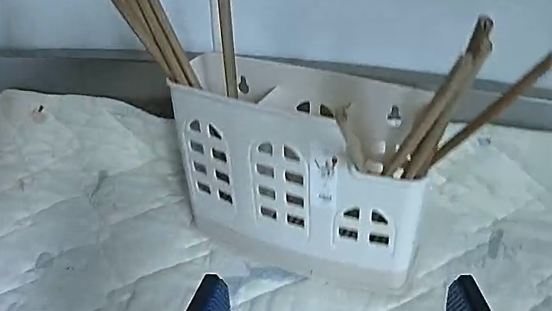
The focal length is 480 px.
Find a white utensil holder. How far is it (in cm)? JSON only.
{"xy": [277, 187], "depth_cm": 33.3}
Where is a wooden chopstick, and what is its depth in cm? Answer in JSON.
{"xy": [546, 64], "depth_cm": 21.9}
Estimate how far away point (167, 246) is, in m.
0.386
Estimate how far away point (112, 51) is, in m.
0.461
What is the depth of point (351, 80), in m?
0.339
